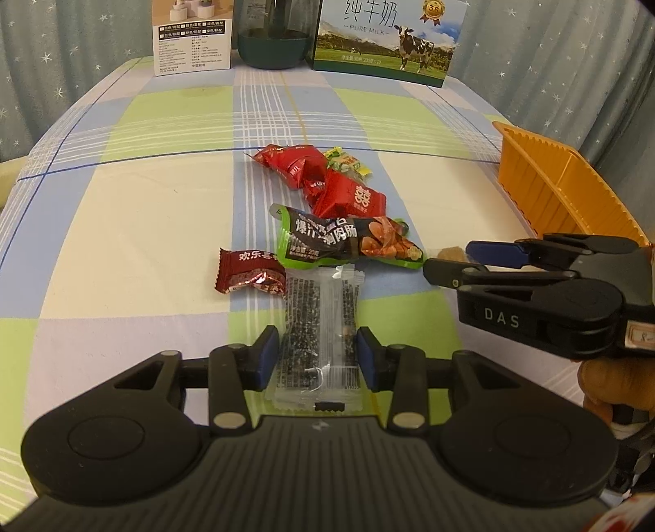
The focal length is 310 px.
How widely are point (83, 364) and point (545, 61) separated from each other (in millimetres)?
1300

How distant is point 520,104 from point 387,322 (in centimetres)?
112.9

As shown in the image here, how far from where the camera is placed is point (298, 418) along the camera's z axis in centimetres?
6.1

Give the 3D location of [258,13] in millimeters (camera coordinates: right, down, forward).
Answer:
(-96, -386, 359)

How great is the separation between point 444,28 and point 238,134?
455 mm

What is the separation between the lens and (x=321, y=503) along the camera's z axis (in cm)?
3.9

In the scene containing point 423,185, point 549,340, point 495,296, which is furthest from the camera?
point 423,185

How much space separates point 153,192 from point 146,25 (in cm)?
58.6

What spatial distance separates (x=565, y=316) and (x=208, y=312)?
0.617 feet

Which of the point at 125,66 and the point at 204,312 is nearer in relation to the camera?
the point at 204,312

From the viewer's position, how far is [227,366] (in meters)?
0.086

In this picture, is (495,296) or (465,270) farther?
(465,270)

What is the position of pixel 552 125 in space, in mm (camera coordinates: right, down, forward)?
(889, -509, 827)

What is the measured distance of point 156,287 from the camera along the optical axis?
180mm

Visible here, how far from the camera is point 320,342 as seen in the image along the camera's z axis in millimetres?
146

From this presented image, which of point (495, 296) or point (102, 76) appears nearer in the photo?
point (495, 296)

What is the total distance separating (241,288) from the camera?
0.623ft

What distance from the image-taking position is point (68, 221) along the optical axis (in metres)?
0.197

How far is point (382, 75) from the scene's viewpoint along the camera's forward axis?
1.593 ft

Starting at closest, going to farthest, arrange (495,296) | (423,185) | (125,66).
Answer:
(495,296) < (423,185) < (125,66)

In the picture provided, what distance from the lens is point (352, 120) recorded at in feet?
1.143

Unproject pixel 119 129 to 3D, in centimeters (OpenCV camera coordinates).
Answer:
(-23.8, -15.4, 28.3)

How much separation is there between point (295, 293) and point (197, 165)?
173mm
